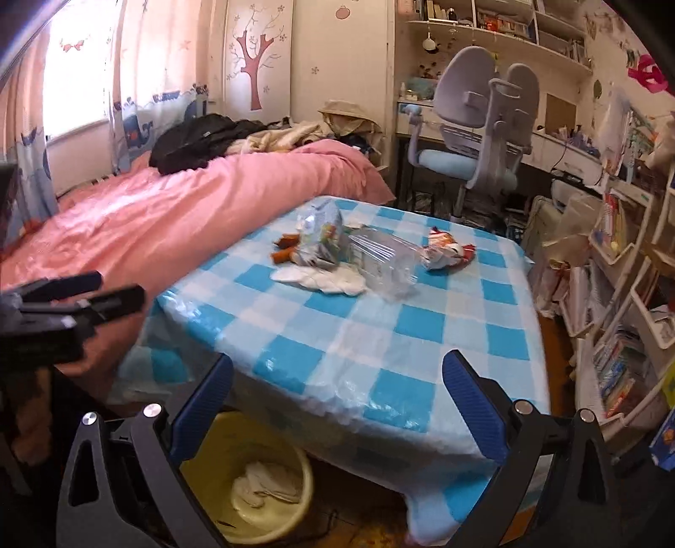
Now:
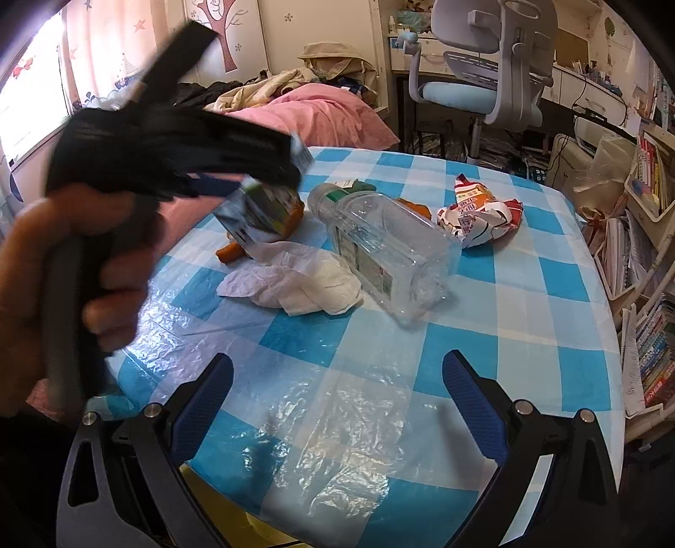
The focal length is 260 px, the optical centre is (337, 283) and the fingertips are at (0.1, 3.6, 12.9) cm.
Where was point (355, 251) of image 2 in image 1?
[362, 257]
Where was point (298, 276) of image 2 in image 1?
[328, 273]
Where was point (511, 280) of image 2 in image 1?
[458, 289]
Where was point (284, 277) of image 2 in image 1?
[319, 273]
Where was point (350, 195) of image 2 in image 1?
[359, 230]
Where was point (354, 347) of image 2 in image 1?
[360, 311]
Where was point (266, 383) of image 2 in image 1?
[308, 323]
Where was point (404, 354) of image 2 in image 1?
[388, 315]
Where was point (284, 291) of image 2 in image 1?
[320, 280]
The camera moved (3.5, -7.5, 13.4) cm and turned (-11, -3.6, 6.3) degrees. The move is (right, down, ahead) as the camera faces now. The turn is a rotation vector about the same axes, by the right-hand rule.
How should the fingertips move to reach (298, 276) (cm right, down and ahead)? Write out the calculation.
Match in image 1: (328, 273)
Lens distortion: small
With the camera's turn undone = (328, 273) rotated by (11, 3.6, -6.3) degrees = (340, 222)
Shift in y = 222 - 276 = -54 px
Pixels from centre = 222 - 283 = -61 px
Depth = (focal length * move down - pixels from centre * move ahead) / shift = (260 * (-7.5) - (-61) * 13.4) / (-54) = (-1950 - (-817.4)) / (-54) = -1132.6 / (-54) = 21.0 cm
Right of the camera = (x - centre x) * depth / focal length = (298 - 337) * 21.0 / 260 = -3.1 cm
Down from the camera = (y - centre y) * depth / focal length = (276 - 283) * 21.0 / 260 = -0.6 cm
Offset = (right, down, depth) - fingertips = (-3.1, -0.6, 21.0) - (0.1, 3.6, 12.9) = (-3.2, -4.2, 8.1) cm
Is that point where the fingertips would close? no
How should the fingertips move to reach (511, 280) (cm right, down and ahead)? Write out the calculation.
Match in image 1: (458, 289)
Lens distortion: large, but it mostly cancels out here
With the camera's turn undone = (458, 289) rotated by (11, 3.6, -6.3) degrees = (478, 223)
Shift in y = 223 - 280 = -57 px
Pixels from centre = 223 - 283 = -60 px
Depth = (focal length * move down - pixels from centre * move ahead) / shift = (260 * (-7.5) - (-60) * 13.4) / (-57) = (-1950 - (-804)) / (-57) = -1146 / (-57) = 20.1 cm
Right of the camera: about 16.0 cm
Down from the camera: about -0.3 cm
Offset = (right, down, depth) - fingertips = (16.0, -0.3, 20.1) - (0.1, 3.6, 12.9) = (15.9, -3.9, 7.2) cm
Is that point where the fingertips would close? no
